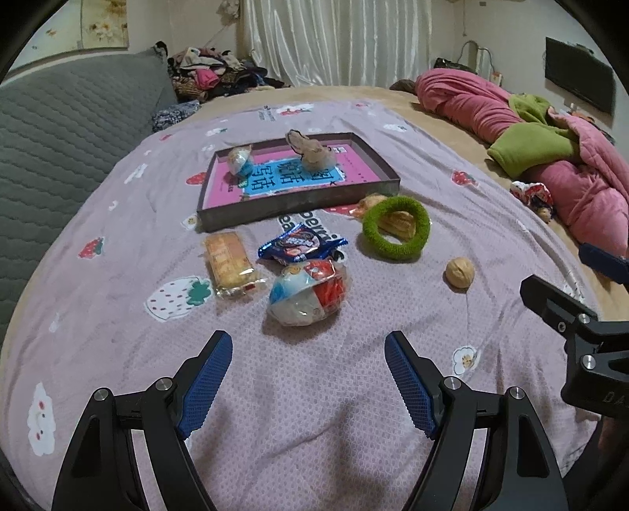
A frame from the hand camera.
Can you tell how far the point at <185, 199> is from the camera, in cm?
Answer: Estimated at 38 centimetres.
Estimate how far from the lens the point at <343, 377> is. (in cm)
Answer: Roughly 17 centimetres from the viewpoint.
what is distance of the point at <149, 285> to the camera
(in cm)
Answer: It's about 25 centimetres away.
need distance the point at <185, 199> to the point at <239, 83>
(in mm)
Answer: It's about 1705 millimetres.
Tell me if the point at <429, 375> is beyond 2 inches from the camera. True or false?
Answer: true
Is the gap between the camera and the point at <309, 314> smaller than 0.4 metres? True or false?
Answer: true
